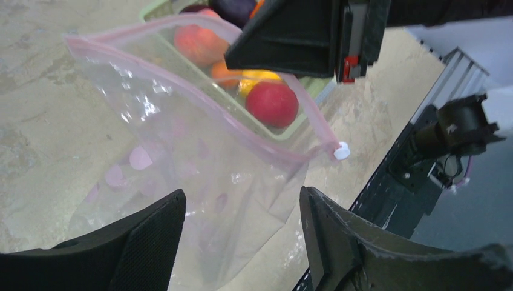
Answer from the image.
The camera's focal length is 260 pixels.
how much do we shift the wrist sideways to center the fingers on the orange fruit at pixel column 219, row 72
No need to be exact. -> Left by 2 in
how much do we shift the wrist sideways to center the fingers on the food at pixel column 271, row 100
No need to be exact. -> Right by 1 in
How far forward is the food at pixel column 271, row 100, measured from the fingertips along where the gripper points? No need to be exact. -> ~8 in
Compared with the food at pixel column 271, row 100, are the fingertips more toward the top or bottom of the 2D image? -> Bottom
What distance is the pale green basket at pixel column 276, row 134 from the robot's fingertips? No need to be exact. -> ~9 in
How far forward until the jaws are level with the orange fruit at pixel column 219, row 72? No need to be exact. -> ~11 in
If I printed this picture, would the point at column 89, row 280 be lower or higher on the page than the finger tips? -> Lower
